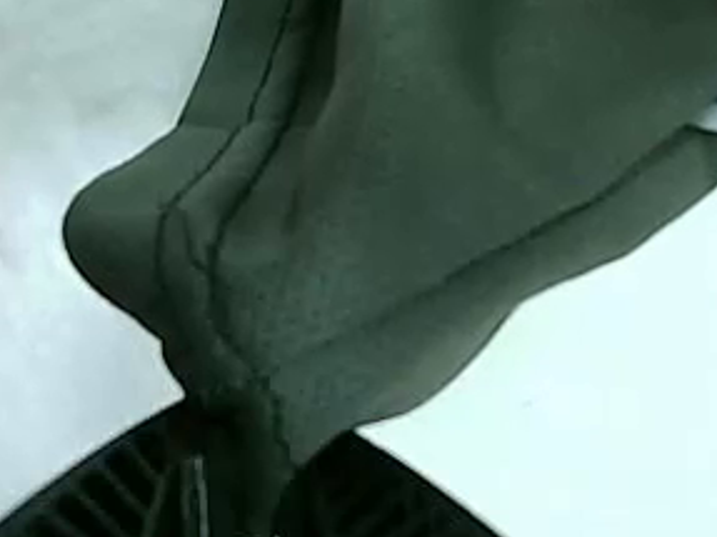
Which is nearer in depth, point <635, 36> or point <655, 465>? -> point <635, 36>
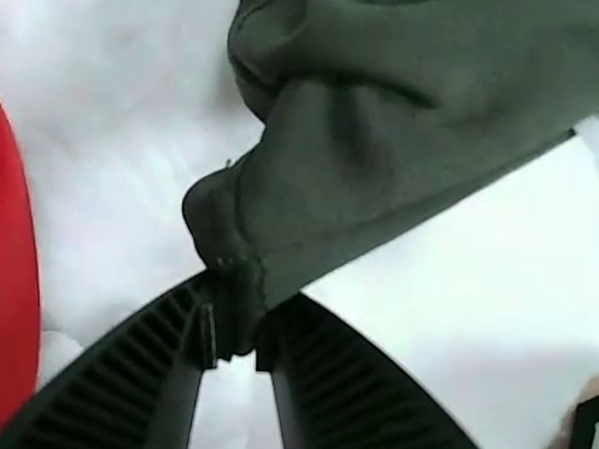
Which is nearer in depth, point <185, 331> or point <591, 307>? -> point <185, 331>
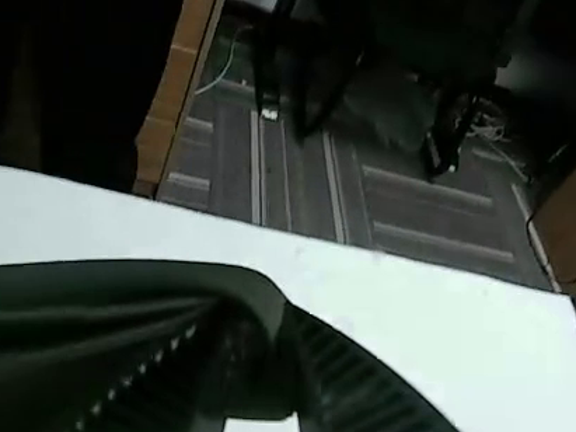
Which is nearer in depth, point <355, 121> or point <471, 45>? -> point <471, 45>
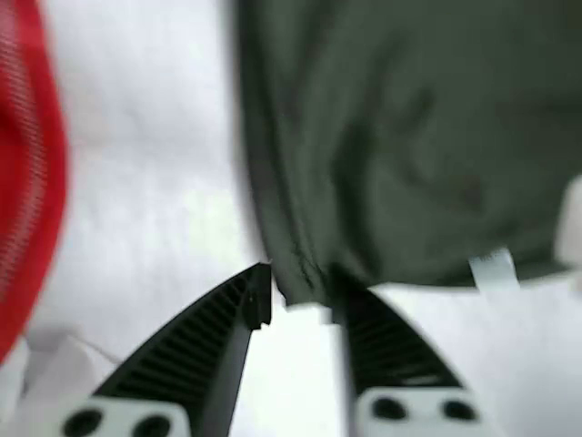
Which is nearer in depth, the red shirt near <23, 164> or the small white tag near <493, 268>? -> the red shirt
